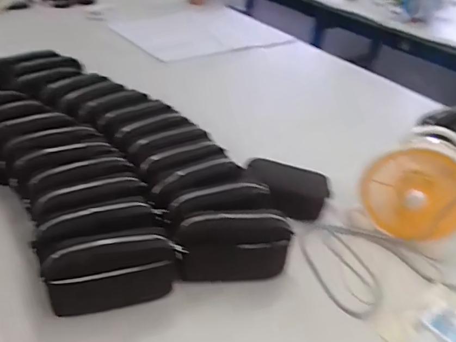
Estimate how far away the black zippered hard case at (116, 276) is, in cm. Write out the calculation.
Edge pixels: (40, 276), (175, 256)
Actual size ≈ 22.5 cm
Size in pixels = √((175 − 40)² + (276 − 256)²) = 136 px
Focal length ≈ 420 px
Depth = focal length × actual size / size in pixels = 420 × 22.5 / 136 = 69.5 cm
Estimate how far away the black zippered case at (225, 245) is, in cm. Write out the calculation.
Edge pixels: (173, 239), (292, 232)
Actual size ≈ 21.2 cm
Size in pixels = √((292 − 173)² + (239 − 232)²) = 119 px
Depth = focal length × actual size / size in pixels = 420 × 21.2 / 119 = 74.8 cm
